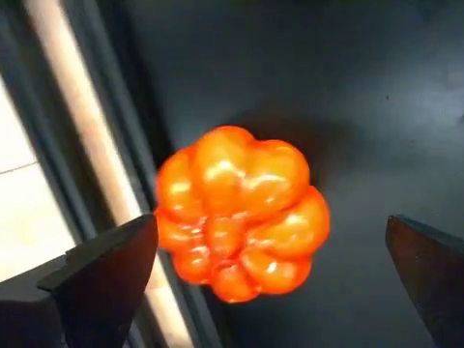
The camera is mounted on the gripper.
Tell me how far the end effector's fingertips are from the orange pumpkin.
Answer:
around 20 millimetres
